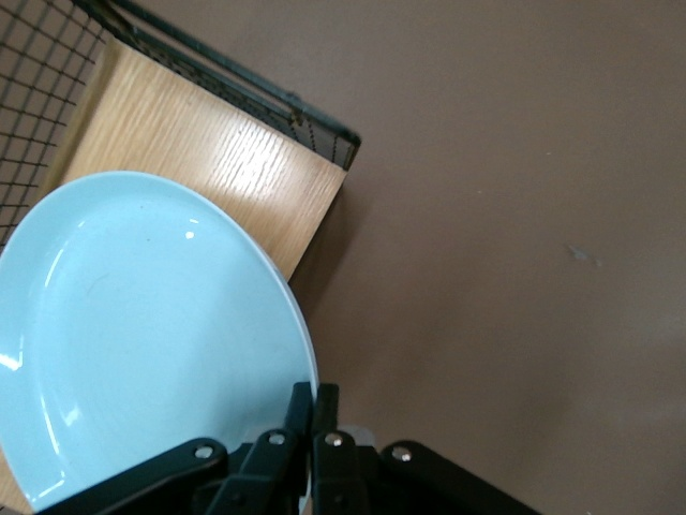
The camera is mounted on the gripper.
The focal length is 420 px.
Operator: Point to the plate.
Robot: (140, 323)
